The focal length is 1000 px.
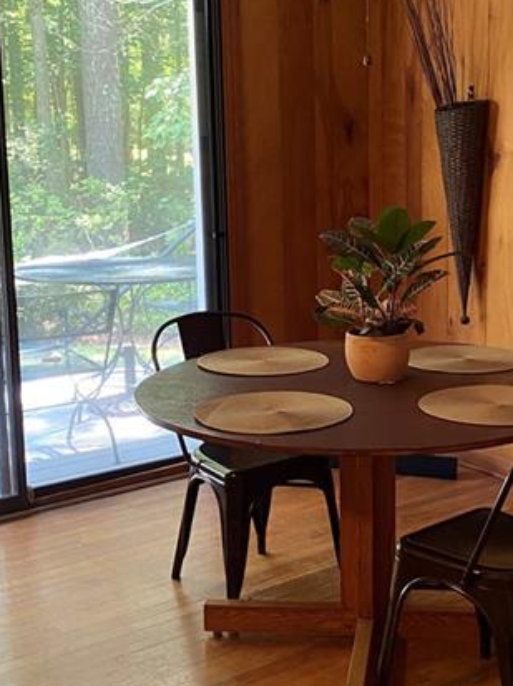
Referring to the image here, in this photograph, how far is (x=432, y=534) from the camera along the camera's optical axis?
7.87 ft

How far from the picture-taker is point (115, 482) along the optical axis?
3991mm

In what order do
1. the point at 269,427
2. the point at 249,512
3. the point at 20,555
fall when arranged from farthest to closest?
the point at 20,555 > the point at 249,512 > the point at 269,427

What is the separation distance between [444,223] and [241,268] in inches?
34.0

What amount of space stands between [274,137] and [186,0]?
0.66 meters

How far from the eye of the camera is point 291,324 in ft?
14.2

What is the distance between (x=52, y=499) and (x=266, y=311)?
1138 millimetres

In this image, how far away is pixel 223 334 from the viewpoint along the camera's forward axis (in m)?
3.47

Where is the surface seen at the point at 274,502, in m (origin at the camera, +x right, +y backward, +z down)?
(0.07, -3.83, 0.59)

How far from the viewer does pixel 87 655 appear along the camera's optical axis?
2.78 metres

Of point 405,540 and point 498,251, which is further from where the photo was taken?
point 498,251

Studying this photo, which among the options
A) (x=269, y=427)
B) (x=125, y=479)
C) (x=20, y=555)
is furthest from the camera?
(x=125, y=479)

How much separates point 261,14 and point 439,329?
60.1 inches

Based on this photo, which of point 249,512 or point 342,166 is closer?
point 249,512

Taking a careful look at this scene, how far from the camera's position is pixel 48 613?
9.87 ft

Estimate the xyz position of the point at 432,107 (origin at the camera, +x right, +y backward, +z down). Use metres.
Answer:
(0.74, -4.06, -0.98)

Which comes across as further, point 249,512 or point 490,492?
point 490,492

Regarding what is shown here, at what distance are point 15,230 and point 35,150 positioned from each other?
298 mm

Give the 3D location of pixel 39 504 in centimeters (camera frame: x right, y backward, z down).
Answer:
(-80, -382, 59)

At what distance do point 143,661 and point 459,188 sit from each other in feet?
7.02

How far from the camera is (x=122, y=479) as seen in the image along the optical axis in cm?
401

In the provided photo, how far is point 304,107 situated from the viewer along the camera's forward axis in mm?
4181

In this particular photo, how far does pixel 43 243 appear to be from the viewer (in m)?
3.70
